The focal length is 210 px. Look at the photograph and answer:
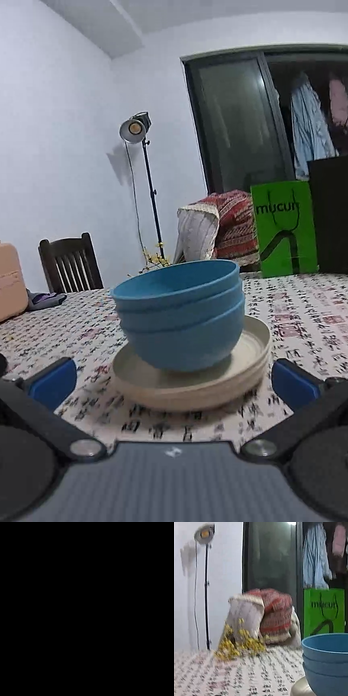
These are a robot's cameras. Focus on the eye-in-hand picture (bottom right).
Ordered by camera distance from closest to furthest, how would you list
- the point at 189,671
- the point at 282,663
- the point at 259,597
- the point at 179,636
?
the point at 189,671, the point at 282,663, the point at 259,597, the point at 179,636

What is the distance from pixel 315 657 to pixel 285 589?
2249 mm

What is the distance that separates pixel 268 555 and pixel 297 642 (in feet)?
4.308

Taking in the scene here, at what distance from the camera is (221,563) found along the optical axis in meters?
2.308

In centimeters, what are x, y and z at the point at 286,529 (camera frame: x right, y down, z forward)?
(28.7, -101.6, 252.3)

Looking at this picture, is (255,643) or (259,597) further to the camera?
(259,597)

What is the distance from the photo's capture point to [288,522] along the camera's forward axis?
252.0cm

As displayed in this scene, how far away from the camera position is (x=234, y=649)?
0.793 m

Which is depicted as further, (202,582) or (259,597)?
(202,582)

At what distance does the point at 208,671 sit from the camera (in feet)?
2.104

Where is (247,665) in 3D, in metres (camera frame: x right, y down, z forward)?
(-0.049, 0.193, 0.709)

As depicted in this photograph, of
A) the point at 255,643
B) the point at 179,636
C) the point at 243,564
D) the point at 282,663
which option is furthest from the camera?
the point at 243,564

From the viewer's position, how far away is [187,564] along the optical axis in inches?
86.14

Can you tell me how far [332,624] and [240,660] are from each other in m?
0.457

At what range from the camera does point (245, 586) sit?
8.016ft

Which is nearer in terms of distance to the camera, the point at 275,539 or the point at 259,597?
the point at 259,597

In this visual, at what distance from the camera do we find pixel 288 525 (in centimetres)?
252.3

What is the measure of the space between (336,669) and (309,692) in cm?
14.1

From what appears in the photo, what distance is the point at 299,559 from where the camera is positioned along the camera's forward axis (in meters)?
2.536

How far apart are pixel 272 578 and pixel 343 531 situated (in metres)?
1.543

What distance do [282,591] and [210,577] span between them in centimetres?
86.5

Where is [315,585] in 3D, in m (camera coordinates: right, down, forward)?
(0.806, -0.366, 3.069)

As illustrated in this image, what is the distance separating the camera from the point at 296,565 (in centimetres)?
253.5
